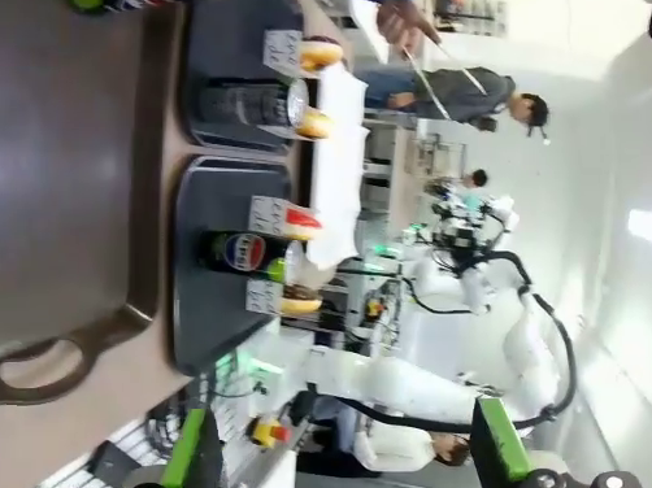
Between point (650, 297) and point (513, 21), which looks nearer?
point (650, 297)

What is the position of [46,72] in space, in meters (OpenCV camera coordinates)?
(-0.204, -0.129, 0.286)

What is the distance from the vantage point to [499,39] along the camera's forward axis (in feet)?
13.023

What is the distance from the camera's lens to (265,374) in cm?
110.2

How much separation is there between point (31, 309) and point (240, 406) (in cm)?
85.7

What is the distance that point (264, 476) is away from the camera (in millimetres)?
1178

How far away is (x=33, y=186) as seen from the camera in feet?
0.962

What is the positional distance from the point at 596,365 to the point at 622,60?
2639 millimetres

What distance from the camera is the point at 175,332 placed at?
1.657ft

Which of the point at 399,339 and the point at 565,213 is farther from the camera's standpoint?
the point at 565,213

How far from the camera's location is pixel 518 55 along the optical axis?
13.001 feet

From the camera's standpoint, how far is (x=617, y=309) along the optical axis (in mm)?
3187

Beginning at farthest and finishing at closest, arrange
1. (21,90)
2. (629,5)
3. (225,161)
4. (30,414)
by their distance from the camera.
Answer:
(629,5) > (225,161) > (30,414) > (21,90)

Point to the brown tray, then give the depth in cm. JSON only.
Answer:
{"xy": [30, 201], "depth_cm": 29.3}

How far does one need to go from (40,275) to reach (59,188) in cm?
6.8

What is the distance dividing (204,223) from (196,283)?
73 millimetres

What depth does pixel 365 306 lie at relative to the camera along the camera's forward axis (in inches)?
118.76

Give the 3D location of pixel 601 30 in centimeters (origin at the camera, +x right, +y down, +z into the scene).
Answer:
(252.1, -202.8, 351.3)
